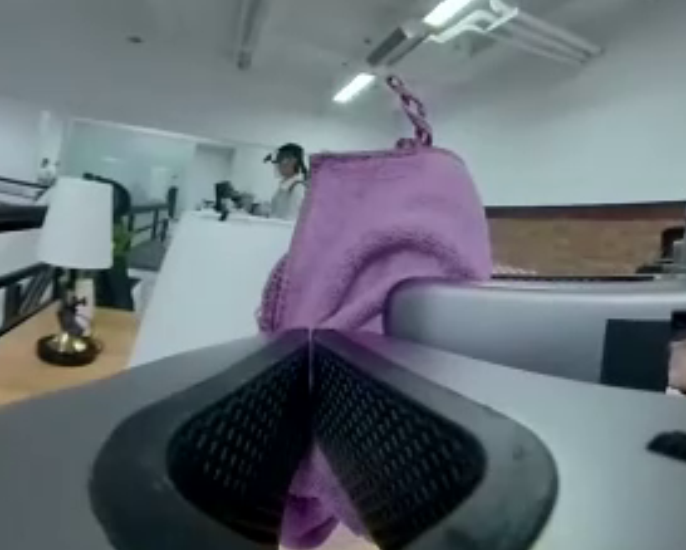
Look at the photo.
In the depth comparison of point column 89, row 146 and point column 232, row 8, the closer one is point column 232, row 8.
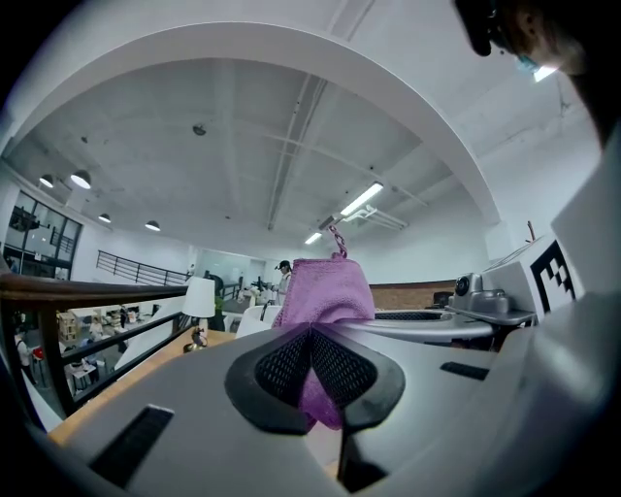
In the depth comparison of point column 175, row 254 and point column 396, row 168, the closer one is point column 396, row 168.
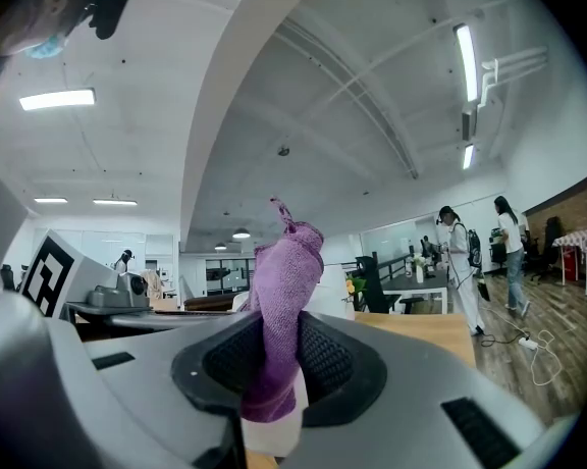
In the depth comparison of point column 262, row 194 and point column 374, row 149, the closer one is point column 374, row 149.
